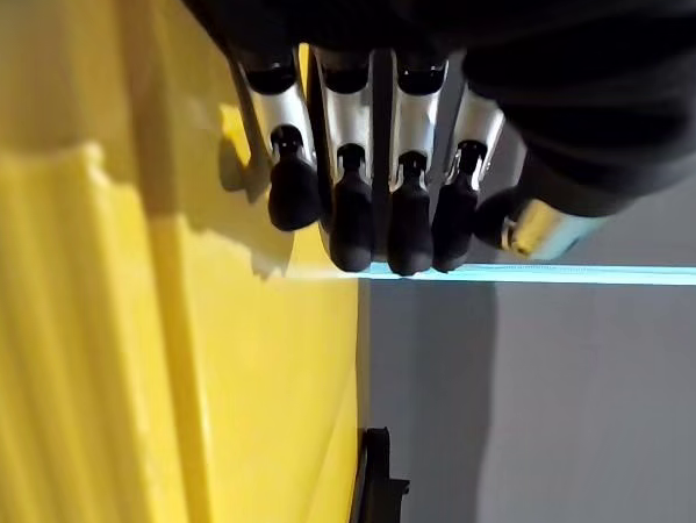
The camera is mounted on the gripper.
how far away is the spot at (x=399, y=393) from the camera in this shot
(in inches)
The depth is 32.1 in.
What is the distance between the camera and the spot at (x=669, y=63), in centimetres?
About 4.1 cm.
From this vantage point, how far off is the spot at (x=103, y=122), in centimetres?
6.9 cm or so.
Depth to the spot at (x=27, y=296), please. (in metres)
Looks like 0.070 m.
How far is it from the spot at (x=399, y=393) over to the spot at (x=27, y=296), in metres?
Approximately 0.822 m.
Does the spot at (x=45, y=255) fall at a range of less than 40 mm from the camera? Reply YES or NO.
NO
